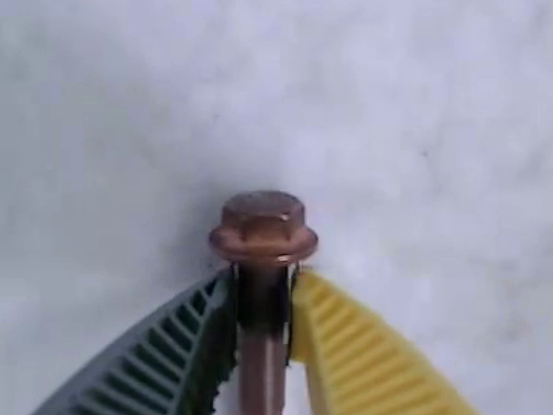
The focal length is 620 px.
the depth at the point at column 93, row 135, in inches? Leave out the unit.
4.8

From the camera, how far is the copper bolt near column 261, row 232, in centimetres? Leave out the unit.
11.4

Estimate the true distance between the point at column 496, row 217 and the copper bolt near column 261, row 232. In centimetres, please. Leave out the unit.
5.4

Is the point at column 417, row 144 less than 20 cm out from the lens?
Yes.

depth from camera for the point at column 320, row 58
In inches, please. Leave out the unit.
4.8

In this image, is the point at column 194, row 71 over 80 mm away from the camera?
Yes.

